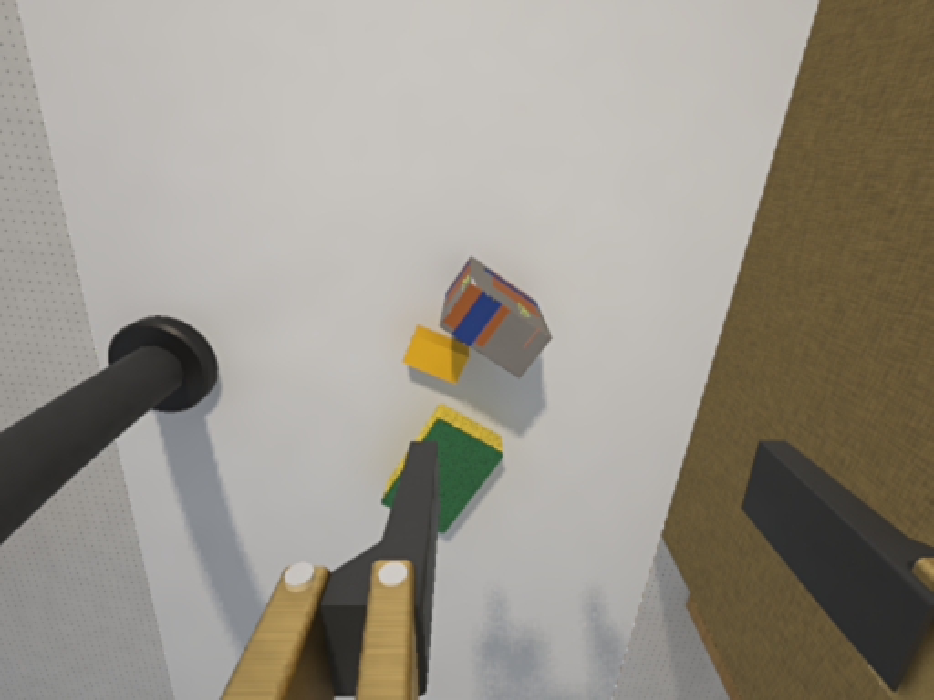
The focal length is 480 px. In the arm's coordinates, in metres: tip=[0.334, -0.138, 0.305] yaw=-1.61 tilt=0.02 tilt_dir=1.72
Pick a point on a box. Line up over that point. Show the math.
Box: pixel (495, 318)
Going straight down, the gripper lands at: (510, 256)
Offset right in the image ~ -0.017 m
Offset up in the image ~ -0.025 m
Image right, in the arm's axes = (cos(yaw), sin(yaw)) = (cos(-1.61), sin(-1.61)) = (-0.039, -0.999)
Image up, in the arm's axes = (-sin(yaw), cos(yaw)) = (0.999, -0.039)
Move = offset right * image right + offset up * image up = -0.017 * (-0.039, -0.999) + (-0.025) * (0.999, -0.039) = (-0.024, 0.018) m
Goal = tip + move = (0.334, -0.138) + (-0.024, 0.018) = (0.310, -0.120) m
Length of the move = sqrt((-0.024)**2 + 0.018**2) = 0.030 m
Lined up to begin with (within 0.02 m)? 0.030 >= 0.02, so no
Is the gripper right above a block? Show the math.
Block: pixel (436, 354)
Going straight down, the gripper lands at: (510, 256)
Offset right in the image ~ -0.063 m
Offset up in the image ~ -0.080 m
Image right, in the arm's axes = (cos(yaw), sin(yaw)) = (cos(-1.61), sin(-1.61)) = (-0.039, -0.999)
Image up, in the arm's axes = (-sin(yaw), cos(yaw)) = (0.999, -0.039)
Move = offset right * image right + offset up * image up = -0.063 * (-0.039, -0.999) + (-0.080) * (0.999, -0.039) = (-0.077, 0.066) m
Goal = tip + move = (0.334, -0.138) + (-0.077, 0.066) = (0.257, -0.072) m
Length of the move = sqrt((-0.077)**2 + 0.066**2) = 0.101 m
Lined up (within 0.02 m)? 0.101 >= 0.02, so no
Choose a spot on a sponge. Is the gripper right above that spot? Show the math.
Sponge: pixel (456, 460)
Going straight down, the gripper lands at: (510, 256)
Offset right in the image ~ -0.046 m
Offset up in the image ~ -0.182 m
Image right, in the arm's axes = (cos(yaw), sin(yaw)) = (cos(-1.61), sin(-1.61)) = (-0.039, -0.999)
Image up, in the arm's axes = (-sin(yaw), cos(yaw)) = (0.999, -0.039)
Move = offset right * image right + offset up * image up = -0.046 * (-0.039, -0.999) + (-0.182) * (0.999, -0.039) = (-0.180, 0.053) m
Goal = tip + move = (0.334, -0.138) + (-0.180, 0.053) = (0.154, -0.085) m
Length of the move = sqrt((-0.180)**2 + 0.053**2) = 0.188 m
Lined up (within 0.02 m)? 0.188 >= 0.02, so no
